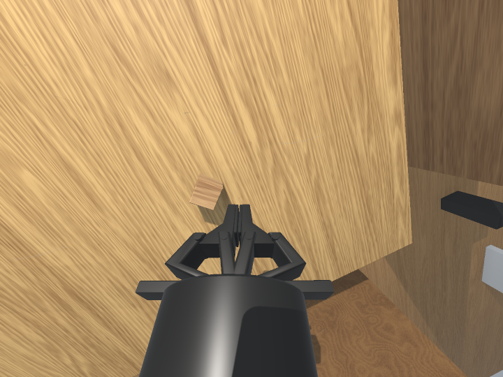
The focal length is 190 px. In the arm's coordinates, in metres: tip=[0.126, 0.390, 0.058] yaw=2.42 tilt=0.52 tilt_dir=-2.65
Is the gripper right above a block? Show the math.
Block: pixel (206, 192)
Going straight down, the gripper lands at: (229, 177)
Gap right in the image ≈ -0.027 m
Gap up in the image ≈ -0.006 m
Image right, in the arm's axes = (cos(yaw), sin(yaw)) = (cos(2.42), sin(2.42)) = (-0.751, 0.661)
Image up, in the arm's axes = (-sin(yaw), cos(yaw)) = (-0.661, -0.751)
Move = gap right × image right + gap up × image up = -0.027 × (-0.751, 0.661) + (-0.006) × (-0.661, -0.751) = (0.024, -0.013) m
New position = tip + move = (0.126, 0.390) + (0.024, -0.013) = (0.150, 0.377) m
Length of the move = √(0.024² + (-0.013)²) = 0.027 m
Lined up (within 0.02 m)? 0.027 ≥ 0.02, so no
